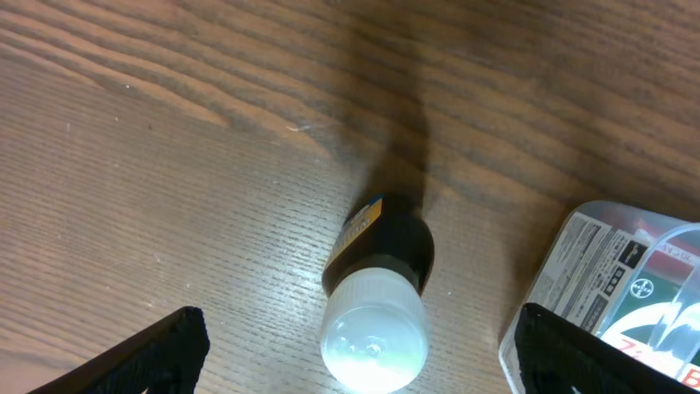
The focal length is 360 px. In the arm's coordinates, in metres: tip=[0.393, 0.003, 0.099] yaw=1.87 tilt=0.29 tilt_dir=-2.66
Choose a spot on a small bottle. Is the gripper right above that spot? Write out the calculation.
Small bottle: at (380, 262)
Going straight down, the gripper lands at: (348, 323)
Gap right in the image ≈ 0.008 m
Gap up in the image ≈ 0.010 m
Image right, in the arm's axes = (cos(yaw), sin(yaw)) = (cos(1.87), sin(1.87)) = (-0.295, 0.956)
Image up, in the arm's axes = (-sin(yaw), cos(yaw)) = (-0.956, -0.295)
Move = gap right × image right + gap up × image up = 0.008 × (-0.295, 0.956) + 0.010 × (-0.956, -0.295) = (-0.012, 0.005) m
Target = tip + move = (0.393, 0.003) + (-0.012, 0.005) = (0.381, 0.008) m
Length of the move = √((-0.012)² + 0.005²) = 0.013 m
Lined up (within 0.02 m)? 0.013 < 0.02, so yes
